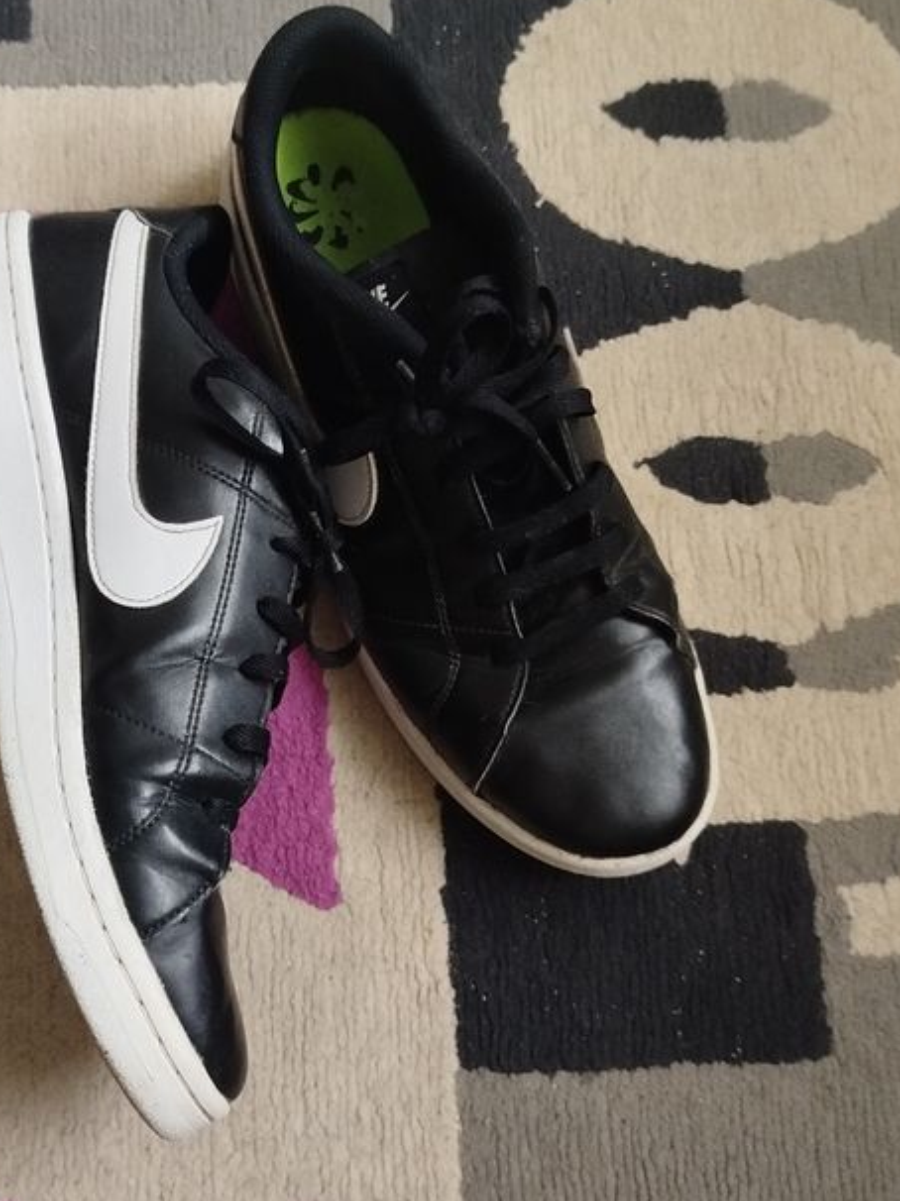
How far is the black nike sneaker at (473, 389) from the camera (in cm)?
44.1
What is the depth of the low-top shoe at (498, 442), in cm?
44.1
